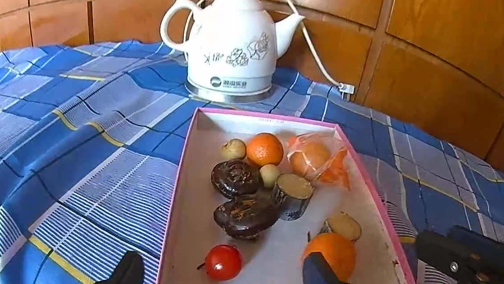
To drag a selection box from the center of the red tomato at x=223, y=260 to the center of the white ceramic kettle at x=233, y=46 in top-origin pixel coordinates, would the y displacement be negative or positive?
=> Negative
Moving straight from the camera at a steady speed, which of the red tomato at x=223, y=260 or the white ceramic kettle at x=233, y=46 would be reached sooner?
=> The red tomato
